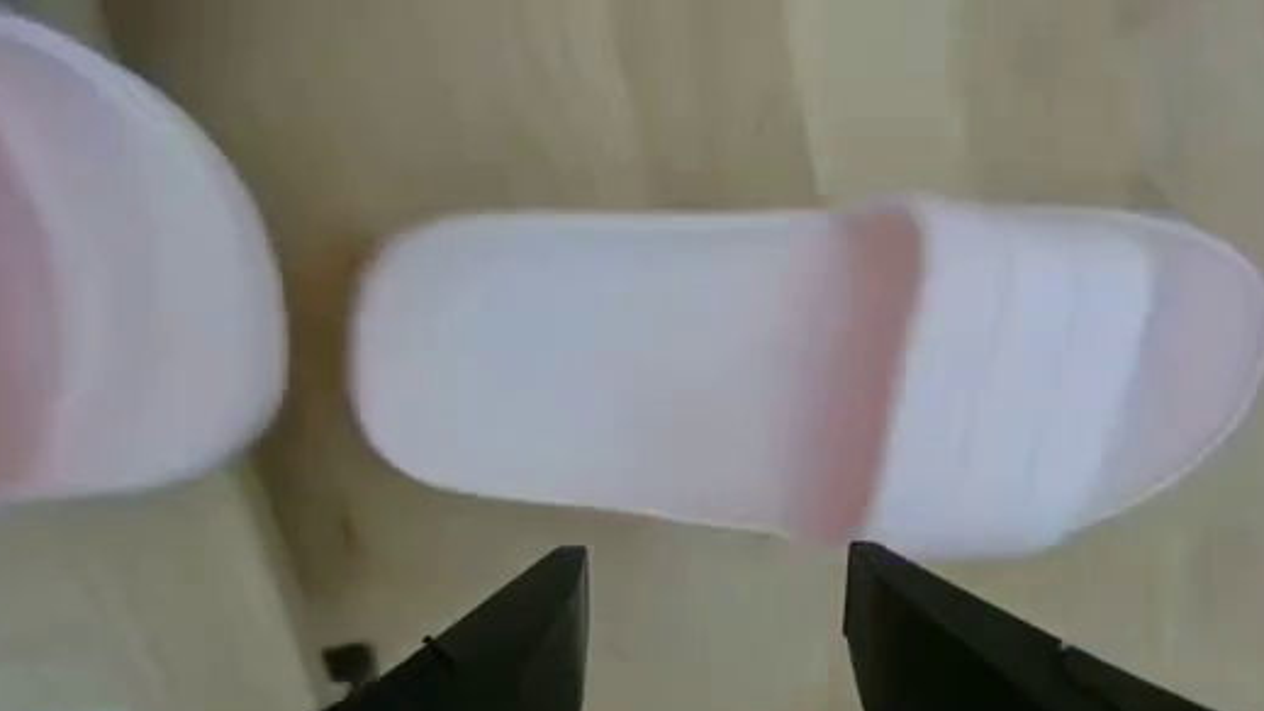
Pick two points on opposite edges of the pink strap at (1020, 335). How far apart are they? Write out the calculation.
True size ~ 9.6 cm
Opposite edges: (989, 552), (1038, 218)
Size in the image = sqrt((1038 - 989)**2 + (552 - 218)**2) = 338 px
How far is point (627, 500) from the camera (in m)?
0.225
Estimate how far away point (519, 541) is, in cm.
25.9
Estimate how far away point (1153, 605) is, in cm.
28.8
